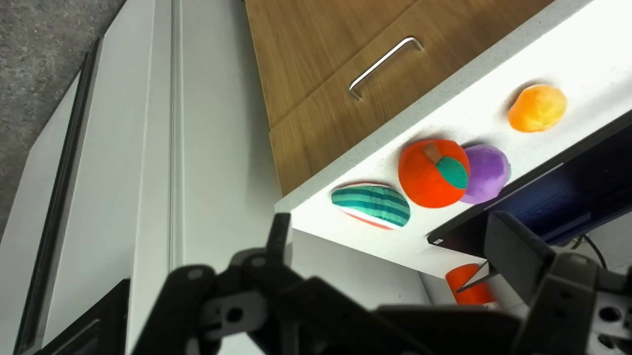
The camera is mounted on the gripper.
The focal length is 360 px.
Between the spot at pixel (221, 154) and the spot at pixel (287, 206), the greater distance from the camera belongs to the spot at pixel (221, 154).
From the camera's viewpoint, the closer of the spot at pixel (490, 64) and the spot at pixel (321, 127) is the spot at pixel (490, 64).
The spot at pixel (231, 58) has a depth from the camera of 84.2 cm.
For the spot at pixel (91, 43) versus the spot at pixel (57, 263), closer to the camera is the spot at pixel (57, 263).
The distance of the spot at pixel (490, 64) from the spot at pixel (321, 127) is about 24.6 cm.
